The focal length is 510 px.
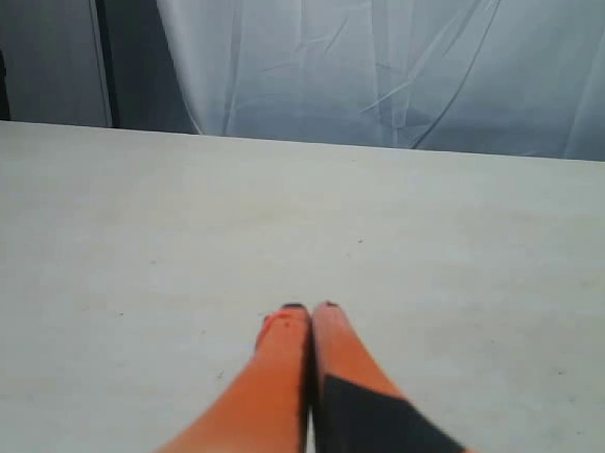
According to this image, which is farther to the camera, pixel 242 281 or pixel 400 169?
pixel 400 169

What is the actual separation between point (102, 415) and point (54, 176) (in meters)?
0.334

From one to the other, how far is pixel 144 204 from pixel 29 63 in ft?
2.250

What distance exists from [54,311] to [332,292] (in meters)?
0.211

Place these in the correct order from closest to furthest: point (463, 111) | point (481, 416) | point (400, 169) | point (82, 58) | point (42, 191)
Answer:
point (481, 416) → point (42, 191) → point (400, 169) → point (463, 111) → point (82, 58)

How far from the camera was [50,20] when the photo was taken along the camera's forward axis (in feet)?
3.186

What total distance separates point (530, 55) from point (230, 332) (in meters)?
0.571

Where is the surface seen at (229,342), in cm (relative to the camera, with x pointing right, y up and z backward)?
(-5.2, -8.3, -37.2)

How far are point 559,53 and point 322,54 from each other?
321 mm

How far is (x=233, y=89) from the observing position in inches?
28.81

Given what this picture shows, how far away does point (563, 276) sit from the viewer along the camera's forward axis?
466 mm

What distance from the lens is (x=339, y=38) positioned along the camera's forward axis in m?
0.697

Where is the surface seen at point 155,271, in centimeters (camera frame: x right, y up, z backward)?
(-12.3, -3.8, -43.5)

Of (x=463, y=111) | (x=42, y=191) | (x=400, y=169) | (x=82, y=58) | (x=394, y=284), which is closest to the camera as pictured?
(x=394, y=284)

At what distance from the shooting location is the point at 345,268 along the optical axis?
0.454 metres

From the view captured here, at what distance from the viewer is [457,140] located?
76.7cm

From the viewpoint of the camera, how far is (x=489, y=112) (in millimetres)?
742

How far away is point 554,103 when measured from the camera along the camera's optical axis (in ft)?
2.399

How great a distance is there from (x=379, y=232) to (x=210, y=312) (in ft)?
0.633

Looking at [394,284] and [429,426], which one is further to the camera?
[394,284]

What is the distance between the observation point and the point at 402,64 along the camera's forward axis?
710mm

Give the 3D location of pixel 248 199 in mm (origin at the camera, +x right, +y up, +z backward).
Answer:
(-58, 29, -547)
